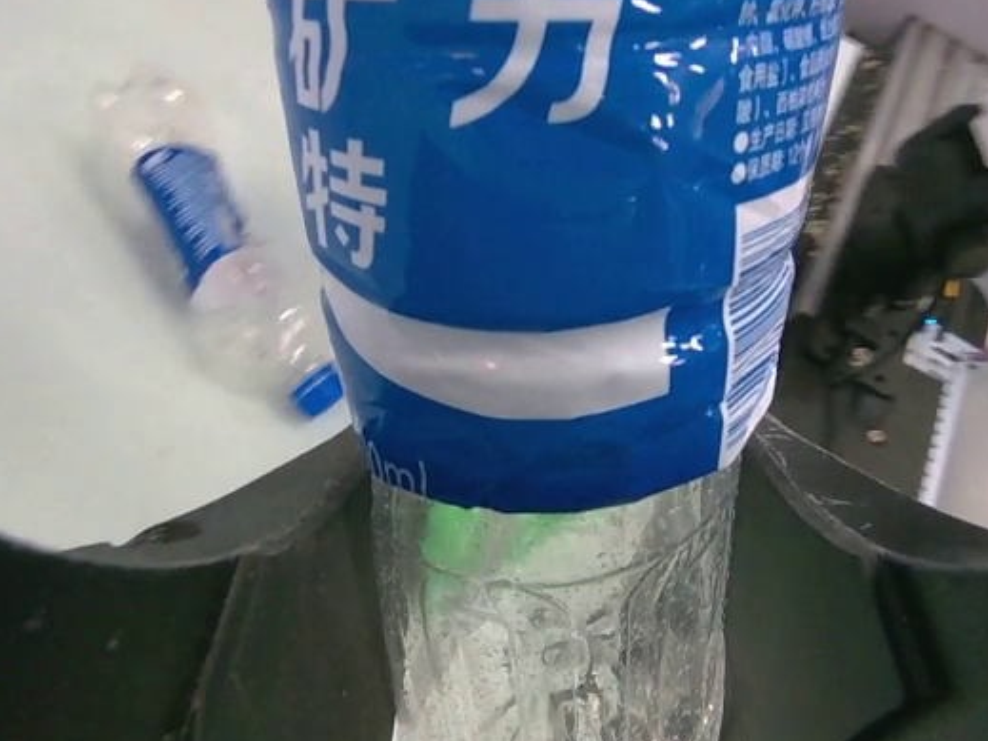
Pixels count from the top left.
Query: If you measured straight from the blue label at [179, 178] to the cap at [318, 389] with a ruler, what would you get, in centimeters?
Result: 13.8 centimeters
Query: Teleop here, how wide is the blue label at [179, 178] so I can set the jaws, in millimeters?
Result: 38 millimeters
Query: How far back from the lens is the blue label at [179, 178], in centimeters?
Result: 40.4 centimeters
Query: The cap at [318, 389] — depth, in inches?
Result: 16.2 inches
